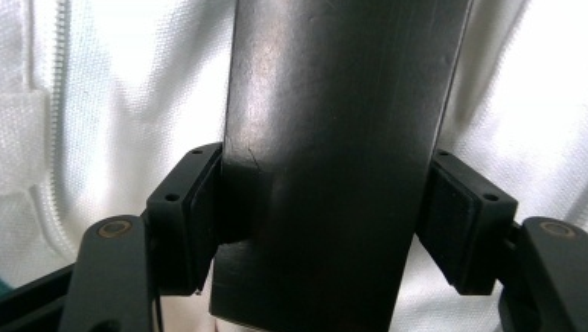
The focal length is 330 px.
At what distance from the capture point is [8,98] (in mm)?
76

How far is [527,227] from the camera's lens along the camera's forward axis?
64 millimetres

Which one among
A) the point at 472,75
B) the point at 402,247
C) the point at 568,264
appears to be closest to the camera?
the point at 568,264

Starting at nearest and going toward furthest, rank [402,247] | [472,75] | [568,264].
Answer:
[568,264], [402,247], [472,75]

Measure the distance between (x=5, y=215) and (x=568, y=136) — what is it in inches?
6.06

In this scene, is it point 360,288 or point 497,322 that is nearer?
point 360,288

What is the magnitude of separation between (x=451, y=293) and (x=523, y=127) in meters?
0.067

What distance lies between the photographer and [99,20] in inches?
3.26

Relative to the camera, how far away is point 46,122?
87 mm

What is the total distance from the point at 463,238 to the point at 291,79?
52 millimetres

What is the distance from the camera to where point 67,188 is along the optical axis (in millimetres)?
102

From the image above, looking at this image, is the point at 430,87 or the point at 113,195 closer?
the point at 430,87

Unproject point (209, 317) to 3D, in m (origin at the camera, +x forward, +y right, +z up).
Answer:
(0.124, -0.032, -0.057)

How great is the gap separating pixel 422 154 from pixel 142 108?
0.080 m

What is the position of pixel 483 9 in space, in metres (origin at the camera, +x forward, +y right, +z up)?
(0.094, 0.054, 0.045)

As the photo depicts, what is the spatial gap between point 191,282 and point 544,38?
0.361 ft

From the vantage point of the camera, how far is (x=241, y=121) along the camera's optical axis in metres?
0.079

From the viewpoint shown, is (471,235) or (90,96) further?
(90,96)

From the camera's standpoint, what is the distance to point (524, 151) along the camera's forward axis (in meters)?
0.100

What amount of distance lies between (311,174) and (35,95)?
7.0cm

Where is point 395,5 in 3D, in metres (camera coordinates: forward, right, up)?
(0.067, 0.021, 0.033)

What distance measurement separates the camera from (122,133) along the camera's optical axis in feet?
0.336

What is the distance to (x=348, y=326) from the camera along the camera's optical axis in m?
0.083
